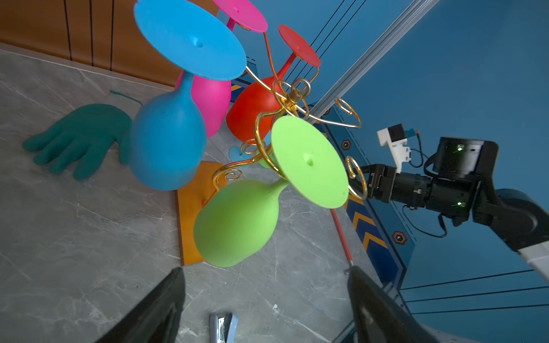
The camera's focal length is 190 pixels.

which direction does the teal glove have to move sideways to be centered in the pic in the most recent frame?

right

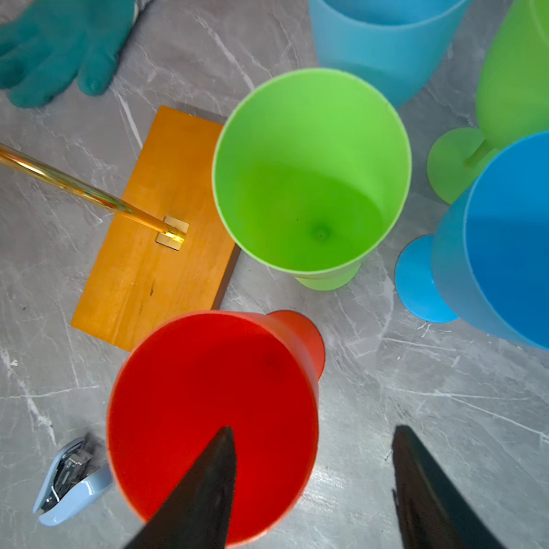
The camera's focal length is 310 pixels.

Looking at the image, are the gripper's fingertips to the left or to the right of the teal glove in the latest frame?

right

